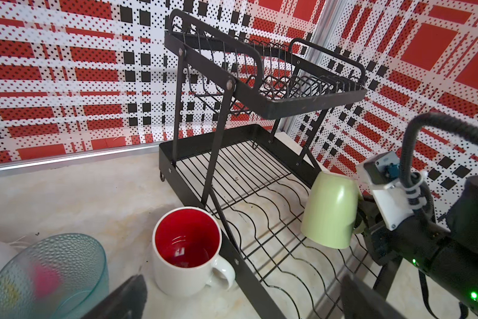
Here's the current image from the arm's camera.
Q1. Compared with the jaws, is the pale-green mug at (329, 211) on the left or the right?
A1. To grasp the pale-green mug at (329, 211), the jaws have to slide right.

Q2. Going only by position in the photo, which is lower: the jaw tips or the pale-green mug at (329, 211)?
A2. In the photo, the jaw tips appear lower than the pale-green mug at (329, 211).

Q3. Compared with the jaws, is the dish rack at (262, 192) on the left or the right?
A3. To grasp the dish rack at (262, 192), the jaws have to slide right.

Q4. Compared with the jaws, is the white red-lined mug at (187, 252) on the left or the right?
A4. To grasp the white red-lined mug at (187, 252), the jaws have to slide left.

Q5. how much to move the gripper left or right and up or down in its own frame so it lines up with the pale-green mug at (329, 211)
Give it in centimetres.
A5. The in-plane displacement from the gripper axis to the pale-green mug at (329, 211) amounts to 13.8 centimetres to the right and 10.9 centimetres down.

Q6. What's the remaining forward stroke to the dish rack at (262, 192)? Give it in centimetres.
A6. The approach depth from the fingertips to the dish rack at (262, 192) is about 32.6 centimetres.

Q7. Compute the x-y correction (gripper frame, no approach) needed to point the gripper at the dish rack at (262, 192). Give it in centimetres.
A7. To line the gripper up with the dish rack at (262, 192) in its own frame, it should move 4.7 centimetres to the right and 16.0 centimetres down.

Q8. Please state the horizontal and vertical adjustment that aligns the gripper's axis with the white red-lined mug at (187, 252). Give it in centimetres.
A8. In gripper coordinates, pointing the fingers straight at the white red-lined mug at (187, 252) calls for a shift of 8.2 centimetres to the left and 15.5 centimetres down.

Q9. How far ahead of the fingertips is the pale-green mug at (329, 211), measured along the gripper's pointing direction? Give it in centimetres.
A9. Measured along the approach axis, the fingertips are short of the pale-green mug at (329, 211) by 19.5 centimetres.

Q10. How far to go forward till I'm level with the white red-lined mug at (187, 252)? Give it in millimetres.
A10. For the fingertips to be even with the white red-lined mug at (187, 252), the arm must advance 161 millimetres.

